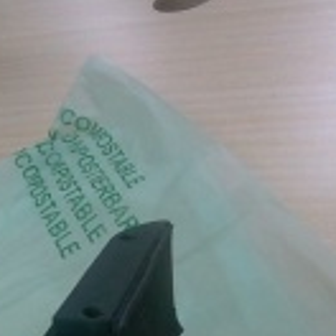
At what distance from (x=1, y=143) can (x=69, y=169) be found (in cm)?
8.3

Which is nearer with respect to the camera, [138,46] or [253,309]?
[253,309]

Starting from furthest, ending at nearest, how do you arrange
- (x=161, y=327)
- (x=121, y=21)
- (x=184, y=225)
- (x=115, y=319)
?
(x=121, y=21) → (x=184, y=225) → (x=161, y=327) → (x=115, y=319)

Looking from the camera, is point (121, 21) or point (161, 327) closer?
point (161, 327)

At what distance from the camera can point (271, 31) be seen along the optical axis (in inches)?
13.45

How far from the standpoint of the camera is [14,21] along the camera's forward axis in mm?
487

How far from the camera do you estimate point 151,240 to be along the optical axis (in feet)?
0.311

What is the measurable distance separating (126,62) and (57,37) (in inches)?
3.56

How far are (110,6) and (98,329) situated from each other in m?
0.412

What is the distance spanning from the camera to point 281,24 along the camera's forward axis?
13.63 inches

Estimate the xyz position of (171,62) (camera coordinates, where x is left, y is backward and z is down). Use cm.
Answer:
(-0.4, -34.8, -6.4)

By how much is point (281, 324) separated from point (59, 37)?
1.042ft

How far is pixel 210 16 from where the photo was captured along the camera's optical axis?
0.385m

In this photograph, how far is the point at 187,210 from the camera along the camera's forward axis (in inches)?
9.16

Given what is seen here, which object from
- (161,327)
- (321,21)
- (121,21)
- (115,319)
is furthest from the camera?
(121,21)

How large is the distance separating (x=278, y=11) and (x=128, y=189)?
0.610ft

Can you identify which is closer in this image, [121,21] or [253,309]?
[253,309]

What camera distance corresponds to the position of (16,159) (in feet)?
0.953

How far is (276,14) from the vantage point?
1.184 ft

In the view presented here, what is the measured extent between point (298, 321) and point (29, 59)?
303 mm

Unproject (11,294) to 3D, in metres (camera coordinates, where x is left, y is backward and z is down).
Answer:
(0.059, -0.222, 0.049)

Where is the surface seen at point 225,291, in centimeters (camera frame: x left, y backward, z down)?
(-2.1, -19.2, 4.4)

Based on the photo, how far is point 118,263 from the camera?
0.087 m
